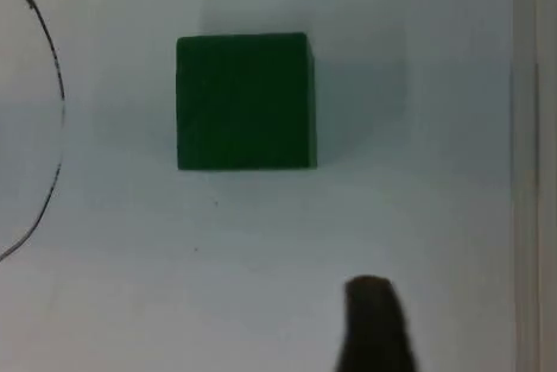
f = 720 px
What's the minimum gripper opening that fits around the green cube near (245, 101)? 5 cm.
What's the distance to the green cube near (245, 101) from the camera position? 26 cm.
